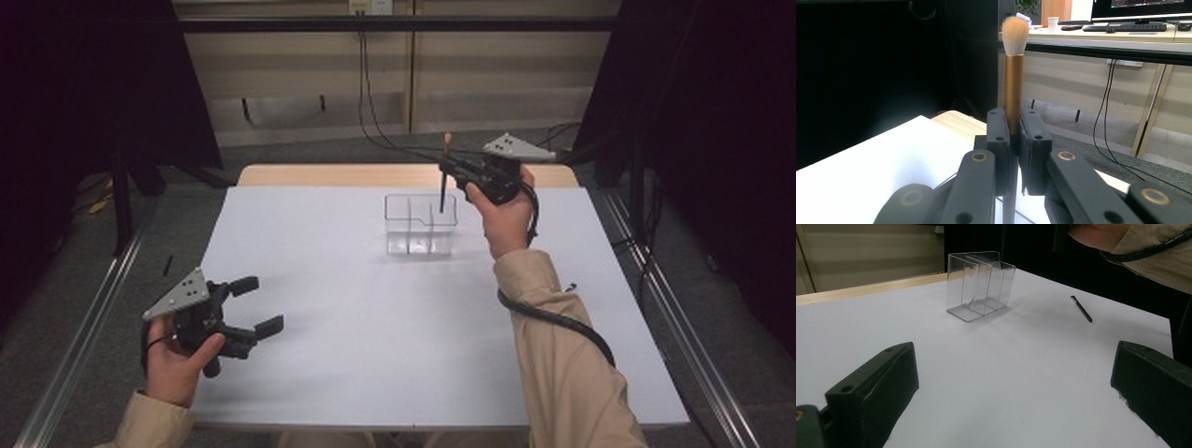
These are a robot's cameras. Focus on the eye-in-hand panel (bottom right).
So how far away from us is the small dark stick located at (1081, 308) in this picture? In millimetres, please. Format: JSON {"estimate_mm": 495}
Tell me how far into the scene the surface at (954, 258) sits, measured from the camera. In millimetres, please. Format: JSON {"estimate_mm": 316}
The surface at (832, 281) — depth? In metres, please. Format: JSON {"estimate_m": 1.26}
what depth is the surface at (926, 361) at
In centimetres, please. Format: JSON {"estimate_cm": 25}
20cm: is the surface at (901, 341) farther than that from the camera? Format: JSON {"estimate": true}
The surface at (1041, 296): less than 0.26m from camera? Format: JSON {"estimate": false}
